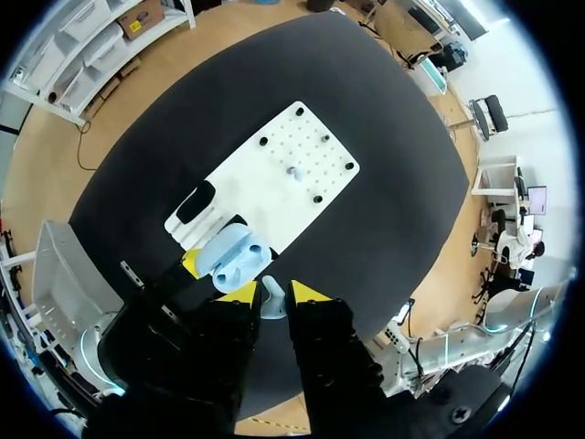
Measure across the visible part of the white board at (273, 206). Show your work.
True span ≈ 15.8 cm
Edge pixels: (227, 158), (300, 234)
Span in pixels = √((300 − 227)² + (234 − 158)²) = 105 px
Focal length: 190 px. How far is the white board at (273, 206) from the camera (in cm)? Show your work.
Depth = focal length × true span / span in pixels = 190 × 15.8 / 105 = 28.6 cm
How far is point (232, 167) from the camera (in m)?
0.272
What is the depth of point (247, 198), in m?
0.277
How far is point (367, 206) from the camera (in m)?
0.322
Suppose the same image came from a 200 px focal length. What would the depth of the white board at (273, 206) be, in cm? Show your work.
Depth = focal length × true span / span in pixels = 200 × 15.8 / 105 = 30.1 cm
